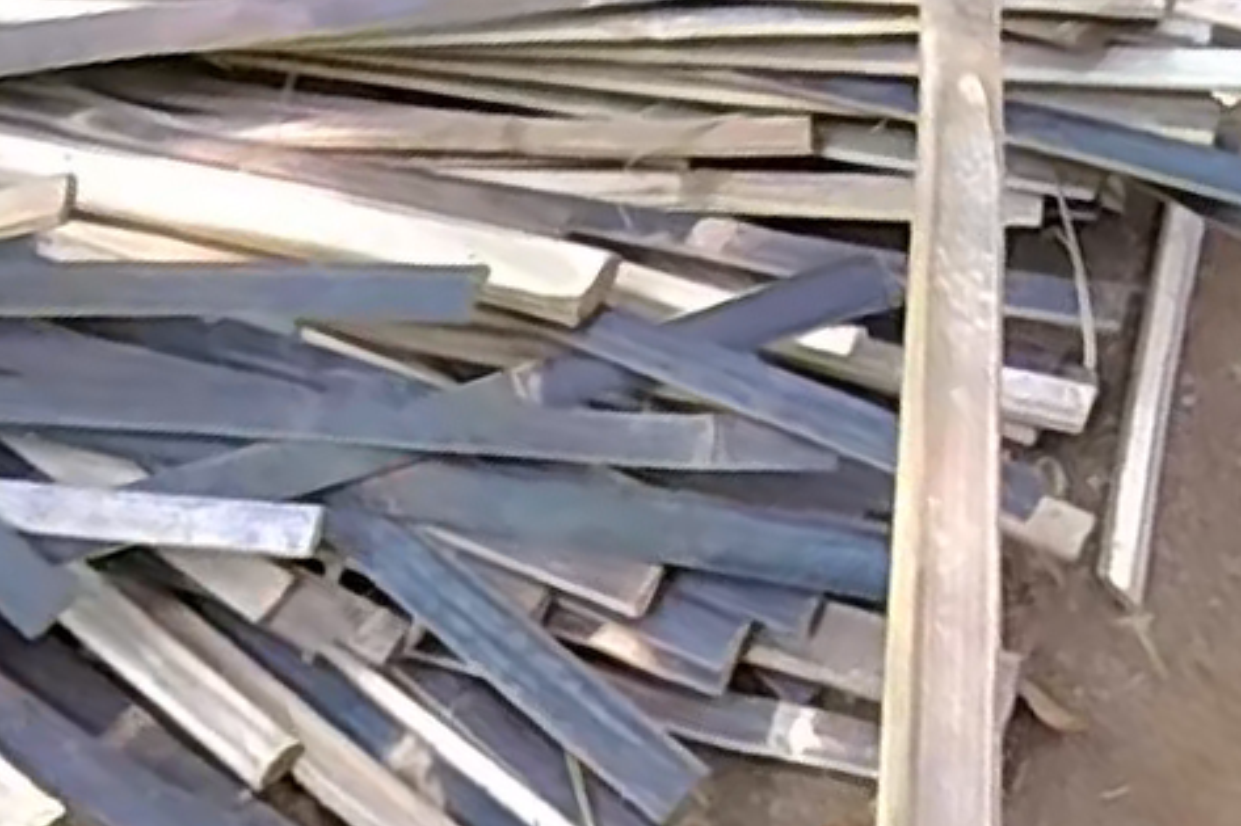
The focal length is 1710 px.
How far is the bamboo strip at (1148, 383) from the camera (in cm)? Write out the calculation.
Edges: (1181, 205), (1117, 601)
True size ≈ 22.1 cm
Apparent size = √((1181 − 1117)² + (601 − 205)²) = 401 px
Distance from the camera = focal length × true size ÷ apparent size = 1710 × 22.1 ÷ 401 = 94.2 cm
